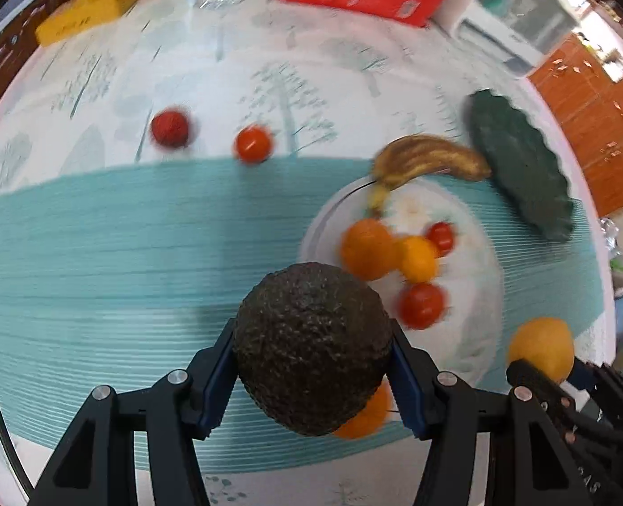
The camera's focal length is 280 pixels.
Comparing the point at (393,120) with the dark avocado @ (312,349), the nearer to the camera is the dark avocado @ (312,349).
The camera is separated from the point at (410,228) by 21.8 centimeters.
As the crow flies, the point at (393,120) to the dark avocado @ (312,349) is 25.5 centimeters.
